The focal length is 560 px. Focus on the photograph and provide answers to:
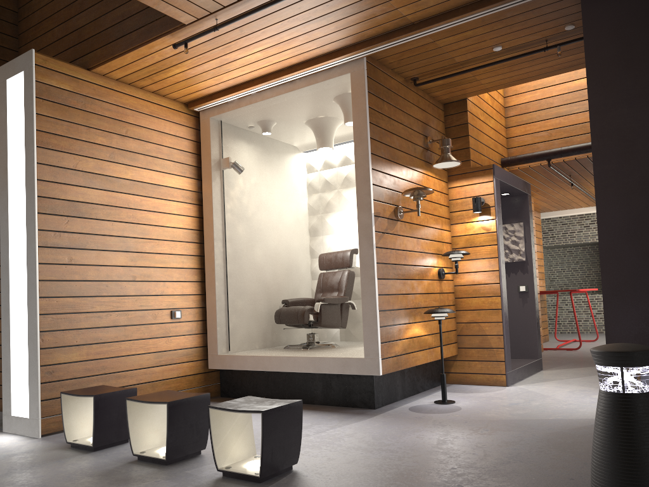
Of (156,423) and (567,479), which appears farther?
(156,423)

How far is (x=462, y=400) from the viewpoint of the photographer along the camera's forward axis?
201 inches

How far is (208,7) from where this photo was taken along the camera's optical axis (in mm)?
3977

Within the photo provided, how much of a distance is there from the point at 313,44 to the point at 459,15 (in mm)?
1186

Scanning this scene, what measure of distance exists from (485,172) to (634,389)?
3.81 metres

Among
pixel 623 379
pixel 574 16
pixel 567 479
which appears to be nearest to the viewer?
pixel 623 379

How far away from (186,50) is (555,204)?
25.6 ft

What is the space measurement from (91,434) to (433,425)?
2.53m

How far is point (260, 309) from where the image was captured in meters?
6.27

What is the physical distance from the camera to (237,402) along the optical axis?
10.7 ft

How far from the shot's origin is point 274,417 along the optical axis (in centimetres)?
301

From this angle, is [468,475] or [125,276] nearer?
[468,475]

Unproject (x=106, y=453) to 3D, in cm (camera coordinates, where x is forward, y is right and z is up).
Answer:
(379, -147, -122)

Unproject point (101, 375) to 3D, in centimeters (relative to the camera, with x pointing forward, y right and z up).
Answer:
(481, -191, -89)

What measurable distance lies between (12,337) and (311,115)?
11.5ft

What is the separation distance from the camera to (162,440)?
3761mm

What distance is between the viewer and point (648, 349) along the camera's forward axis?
2.47m

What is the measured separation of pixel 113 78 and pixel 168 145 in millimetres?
792

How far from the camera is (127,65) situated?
15.9ft

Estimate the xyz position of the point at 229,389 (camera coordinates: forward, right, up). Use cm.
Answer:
(586, -99, -123)

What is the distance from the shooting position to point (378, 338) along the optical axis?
15.3ft

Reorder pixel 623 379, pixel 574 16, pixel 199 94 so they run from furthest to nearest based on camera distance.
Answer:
pixel 199 94 → pixel 574 16 → pixel 623 379
